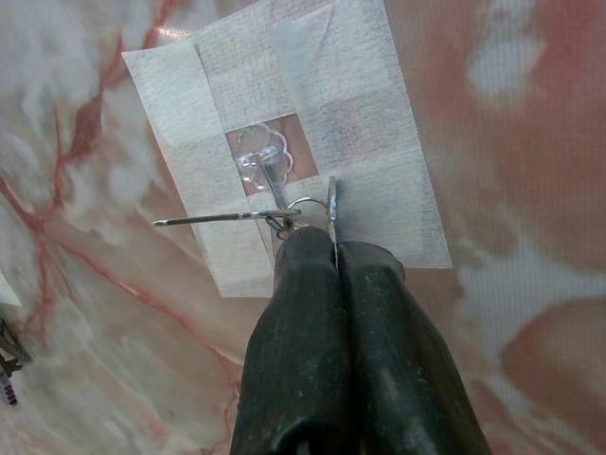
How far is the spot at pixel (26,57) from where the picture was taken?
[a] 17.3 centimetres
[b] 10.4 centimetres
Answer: [a] 17.3 centimetres
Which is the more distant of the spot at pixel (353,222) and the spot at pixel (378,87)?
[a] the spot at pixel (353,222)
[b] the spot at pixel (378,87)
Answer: [a] the spot at pixel (353,222)
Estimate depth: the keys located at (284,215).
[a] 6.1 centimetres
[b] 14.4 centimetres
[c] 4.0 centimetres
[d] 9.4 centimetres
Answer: [b] 14.4 centimetres
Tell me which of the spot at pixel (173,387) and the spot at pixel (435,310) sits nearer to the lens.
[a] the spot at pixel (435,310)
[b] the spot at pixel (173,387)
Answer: [a] the spot at pixel (435,310)
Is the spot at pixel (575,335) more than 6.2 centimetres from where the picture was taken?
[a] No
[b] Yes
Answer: [b] Yes
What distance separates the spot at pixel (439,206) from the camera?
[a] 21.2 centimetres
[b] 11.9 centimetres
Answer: [b] 11.9 centimetres
